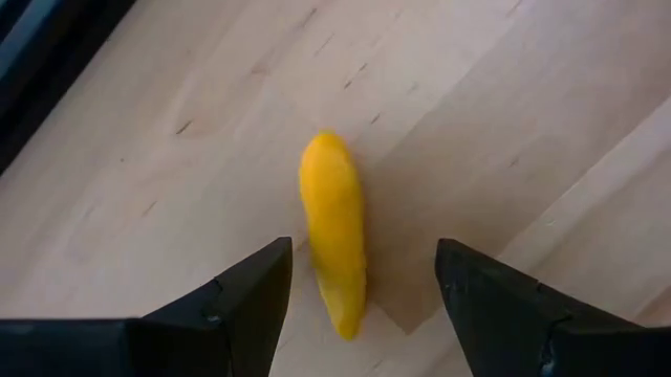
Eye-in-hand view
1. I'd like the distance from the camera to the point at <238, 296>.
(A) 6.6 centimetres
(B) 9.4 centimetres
A
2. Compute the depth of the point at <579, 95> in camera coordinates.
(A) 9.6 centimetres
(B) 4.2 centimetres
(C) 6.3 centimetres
A
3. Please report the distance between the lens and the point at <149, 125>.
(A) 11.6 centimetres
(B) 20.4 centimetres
A
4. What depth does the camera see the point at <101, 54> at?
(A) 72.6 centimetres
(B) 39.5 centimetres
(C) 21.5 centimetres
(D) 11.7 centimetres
D
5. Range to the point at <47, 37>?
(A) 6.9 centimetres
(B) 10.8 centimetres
B
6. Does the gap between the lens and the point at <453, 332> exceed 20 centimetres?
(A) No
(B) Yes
A
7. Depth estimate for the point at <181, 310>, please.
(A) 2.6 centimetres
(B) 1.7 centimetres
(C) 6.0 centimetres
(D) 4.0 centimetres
C
